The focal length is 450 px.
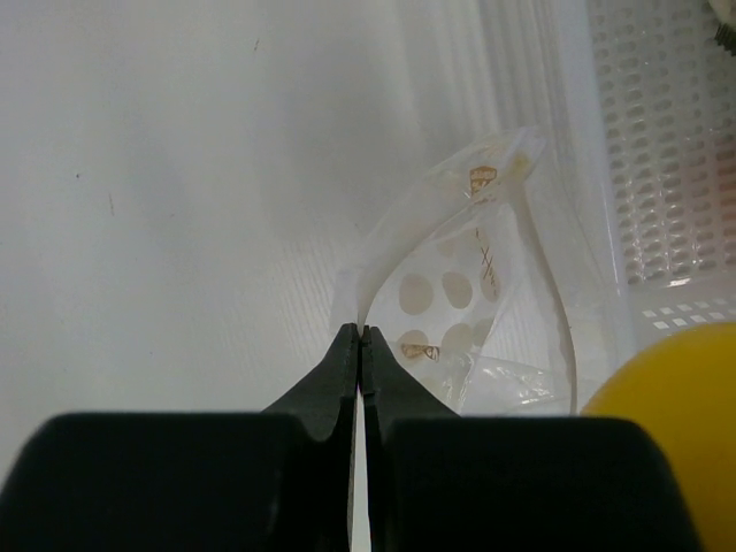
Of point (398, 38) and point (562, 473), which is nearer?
point (562, 473)

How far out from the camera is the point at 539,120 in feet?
0.920

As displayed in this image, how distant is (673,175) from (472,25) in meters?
0.156

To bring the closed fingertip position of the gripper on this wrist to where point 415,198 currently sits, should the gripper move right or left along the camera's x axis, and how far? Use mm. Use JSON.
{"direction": "right", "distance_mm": 32}

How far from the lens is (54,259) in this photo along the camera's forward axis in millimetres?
337

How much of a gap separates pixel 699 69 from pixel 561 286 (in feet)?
0.491

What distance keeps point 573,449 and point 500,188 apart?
0.878 feet

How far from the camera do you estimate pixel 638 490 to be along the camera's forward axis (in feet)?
0.098

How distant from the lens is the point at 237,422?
33 millimetres

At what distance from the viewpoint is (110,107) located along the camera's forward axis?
31.0 cm

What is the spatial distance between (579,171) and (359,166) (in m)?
0.140

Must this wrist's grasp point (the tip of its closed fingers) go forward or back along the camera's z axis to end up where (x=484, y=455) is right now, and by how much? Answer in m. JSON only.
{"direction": "back", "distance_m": 0.118}

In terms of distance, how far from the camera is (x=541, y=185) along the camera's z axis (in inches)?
10.95

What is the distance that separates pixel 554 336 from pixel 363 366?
21.4 centimetres

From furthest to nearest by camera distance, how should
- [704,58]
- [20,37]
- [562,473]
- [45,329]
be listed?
1. [45,329]
2. [20,37]
3. [704,58]
4. [562,473]

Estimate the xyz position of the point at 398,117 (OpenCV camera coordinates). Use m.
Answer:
(0.019, -0.105, 0.290)

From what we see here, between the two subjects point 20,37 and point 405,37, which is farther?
point 20,37

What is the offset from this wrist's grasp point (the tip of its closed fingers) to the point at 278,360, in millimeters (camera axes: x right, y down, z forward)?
(-65, 40, 182)

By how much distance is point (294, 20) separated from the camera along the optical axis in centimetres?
28.6

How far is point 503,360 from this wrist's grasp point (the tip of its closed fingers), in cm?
17.3

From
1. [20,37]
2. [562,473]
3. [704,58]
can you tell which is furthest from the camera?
[20,37]

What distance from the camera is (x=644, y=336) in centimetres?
28.6

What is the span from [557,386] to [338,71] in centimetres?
24.8

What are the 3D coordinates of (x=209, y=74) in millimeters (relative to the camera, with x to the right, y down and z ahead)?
(-107, -138, 299)

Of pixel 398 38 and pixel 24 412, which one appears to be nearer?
pixel 398 38

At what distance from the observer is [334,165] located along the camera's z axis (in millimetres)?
300

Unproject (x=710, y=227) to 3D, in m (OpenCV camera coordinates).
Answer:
(0.214, -0.033, 0.279)
